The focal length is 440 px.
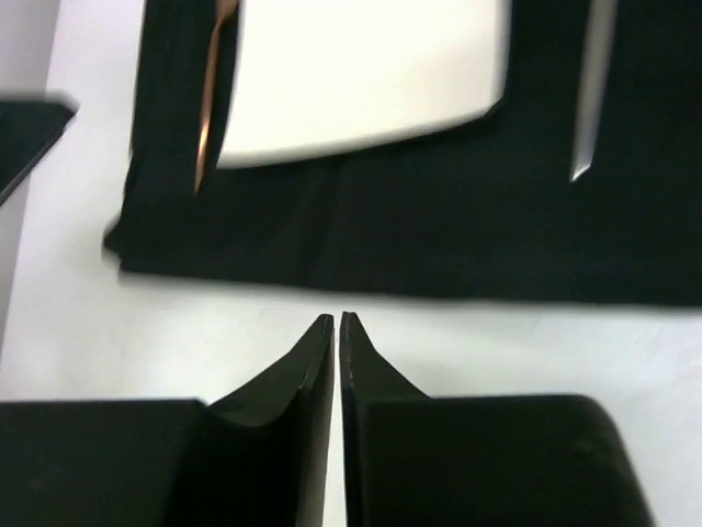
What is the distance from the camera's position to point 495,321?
0.237 metres

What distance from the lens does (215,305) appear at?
356 mm

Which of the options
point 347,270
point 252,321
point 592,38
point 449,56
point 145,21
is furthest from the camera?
point 145,21

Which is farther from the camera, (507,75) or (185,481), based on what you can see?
(507,75)

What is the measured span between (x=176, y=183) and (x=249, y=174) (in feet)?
0.299

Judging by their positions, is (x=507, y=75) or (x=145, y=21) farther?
(x=145, y=21)

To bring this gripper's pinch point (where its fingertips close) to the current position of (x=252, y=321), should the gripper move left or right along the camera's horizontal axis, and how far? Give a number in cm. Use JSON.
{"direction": "left", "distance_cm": 7.1}

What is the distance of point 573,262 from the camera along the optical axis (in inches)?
8.38

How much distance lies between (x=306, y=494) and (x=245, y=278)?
27.6 cm

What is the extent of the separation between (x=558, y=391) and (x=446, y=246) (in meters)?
0.095

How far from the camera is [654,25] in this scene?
0.675 feet

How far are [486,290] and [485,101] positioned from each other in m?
0.100

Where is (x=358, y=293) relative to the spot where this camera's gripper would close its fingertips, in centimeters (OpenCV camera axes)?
(0.8, -0.2, 13.0)

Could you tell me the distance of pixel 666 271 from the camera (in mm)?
192

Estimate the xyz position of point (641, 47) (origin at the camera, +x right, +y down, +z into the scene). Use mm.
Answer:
(139, -106, 207)

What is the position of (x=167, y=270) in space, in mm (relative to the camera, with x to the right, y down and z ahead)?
(-158, 3, 368)

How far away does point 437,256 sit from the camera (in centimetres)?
25.0

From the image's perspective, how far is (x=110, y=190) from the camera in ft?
1.504

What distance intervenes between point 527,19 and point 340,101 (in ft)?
0.390

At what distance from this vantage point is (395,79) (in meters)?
0.266

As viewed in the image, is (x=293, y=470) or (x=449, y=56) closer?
(x=293, y=470)

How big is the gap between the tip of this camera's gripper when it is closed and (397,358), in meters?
0.126

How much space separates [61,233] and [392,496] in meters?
0.590

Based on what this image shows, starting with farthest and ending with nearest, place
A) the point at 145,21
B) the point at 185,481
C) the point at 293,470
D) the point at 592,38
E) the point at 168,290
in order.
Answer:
the point at 145,21 > the point at 168,290 > the point at 592,38 > the point at 293,470 > the point at 185,481

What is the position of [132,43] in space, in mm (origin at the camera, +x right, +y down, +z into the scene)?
(-240, -243, 466)

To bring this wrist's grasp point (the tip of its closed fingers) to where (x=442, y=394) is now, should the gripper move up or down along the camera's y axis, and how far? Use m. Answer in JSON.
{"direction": "down", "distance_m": 0.054}

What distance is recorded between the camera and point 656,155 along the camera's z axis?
199 mm
